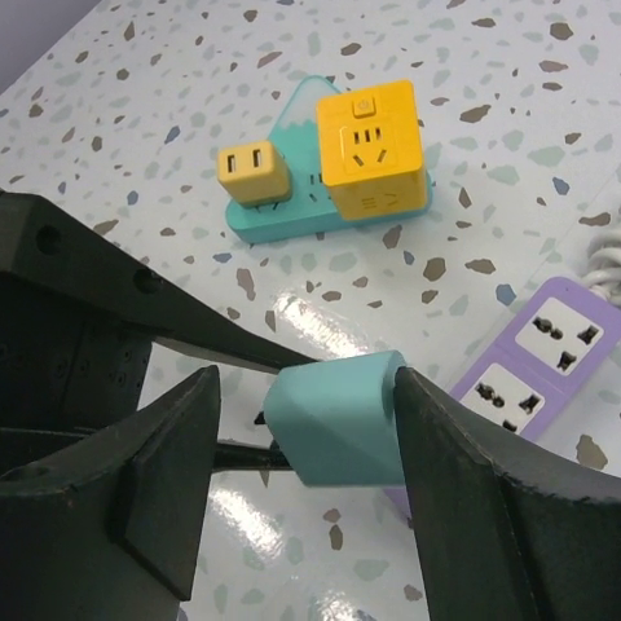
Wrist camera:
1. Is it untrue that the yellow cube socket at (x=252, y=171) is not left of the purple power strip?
yes
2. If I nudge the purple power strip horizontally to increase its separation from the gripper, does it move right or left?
right
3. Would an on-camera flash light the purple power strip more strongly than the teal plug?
no
